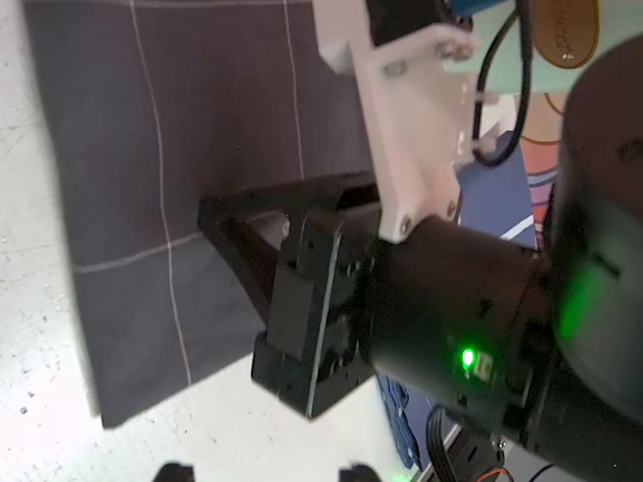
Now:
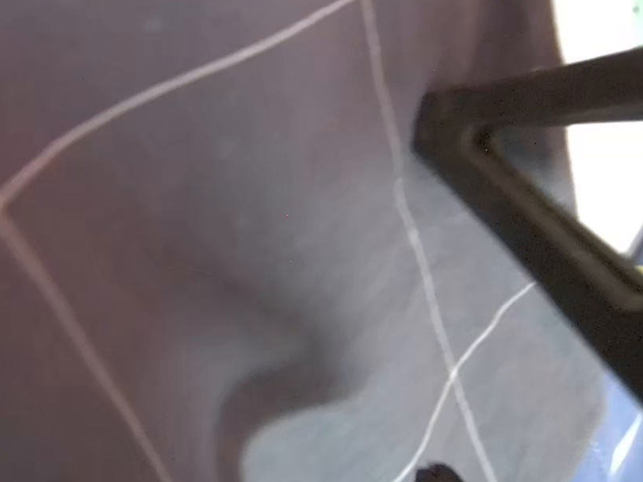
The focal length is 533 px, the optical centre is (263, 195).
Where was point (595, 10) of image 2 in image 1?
hidden
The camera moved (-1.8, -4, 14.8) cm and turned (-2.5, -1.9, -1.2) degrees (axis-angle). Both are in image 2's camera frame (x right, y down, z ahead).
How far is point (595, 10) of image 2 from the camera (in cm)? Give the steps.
Same point in image 1: hidden, so can't triangulate
Depth ≈ 20.3 cm
